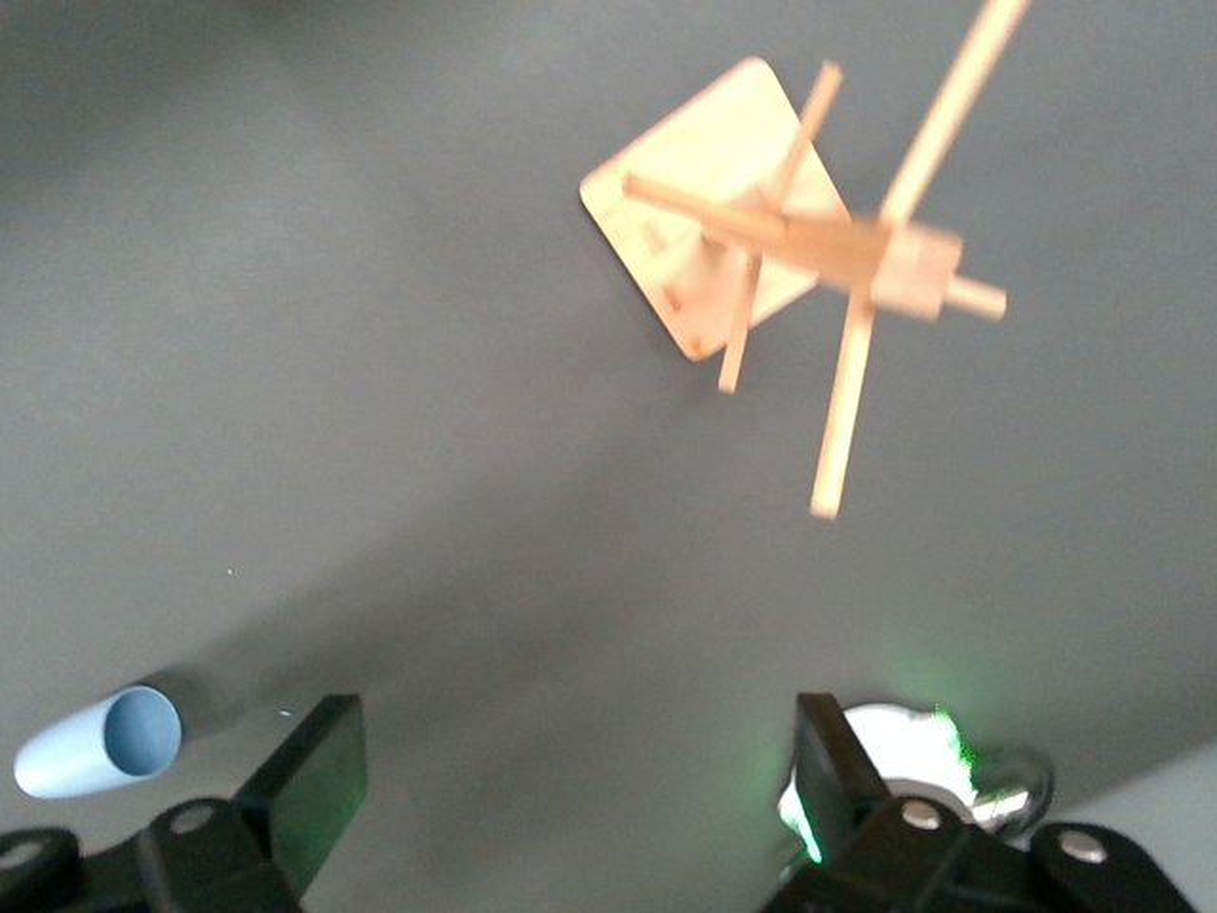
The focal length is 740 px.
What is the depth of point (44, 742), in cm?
62.5
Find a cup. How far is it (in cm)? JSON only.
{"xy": [96, 744], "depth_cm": 59.9}
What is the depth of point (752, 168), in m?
0.537
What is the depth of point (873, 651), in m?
0.701
